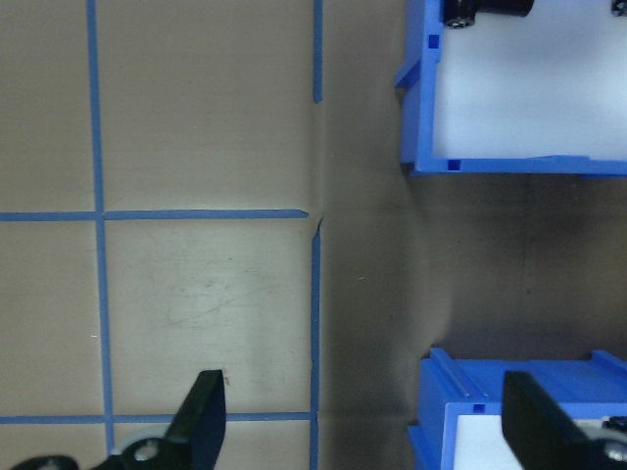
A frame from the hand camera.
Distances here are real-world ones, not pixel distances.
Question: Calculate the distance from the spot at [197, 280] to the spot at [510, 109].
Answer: 15.0 in

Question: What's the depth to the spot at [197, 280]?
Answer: 19.9 in

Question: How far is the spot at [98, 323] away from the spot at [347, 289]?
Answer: 11.1 in

